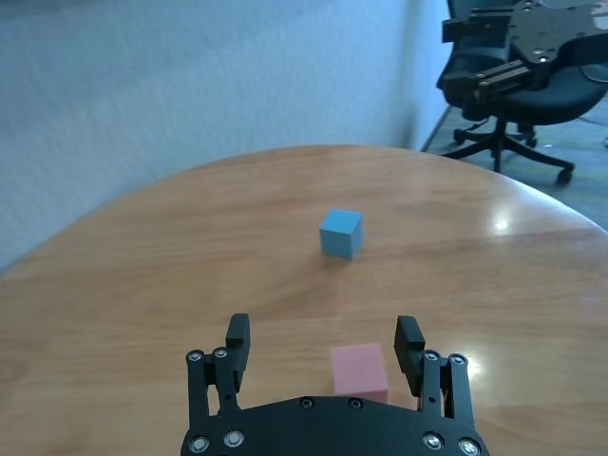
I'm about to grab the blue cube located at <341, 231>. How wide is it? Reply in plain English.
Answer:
Looks like 38 millimeters.
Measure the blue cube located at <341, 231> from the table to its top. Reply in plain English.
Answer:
It's 30 millimeters tall.
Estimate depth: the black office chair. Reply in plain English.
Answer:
1317 millimeters, roughly.
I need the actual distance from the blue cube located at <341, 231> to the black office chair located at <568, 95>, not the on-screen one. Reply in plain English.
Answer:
I'd say 1444 millimeters.
